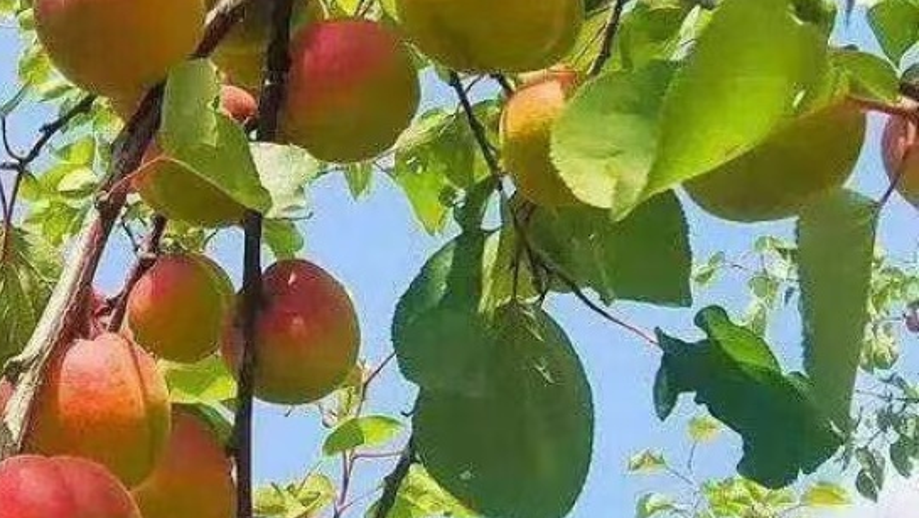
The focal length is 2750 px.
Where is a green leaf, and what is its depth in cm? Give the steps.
Position in the image: (835, 296)
Endpoints: (830, 422), (838, 191)
Apparent size = √((838 - 830)² + (422 - 191)²) = 231 px
Real size ≈ 5.5 cm
Depth = focal length × real size / apparent size = 2750 × 5.5 / 231 = 65.5 cm
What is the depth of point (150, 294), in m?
0.76
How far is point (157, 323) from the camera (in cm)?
75.3
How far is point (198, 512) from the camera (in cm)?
72.7
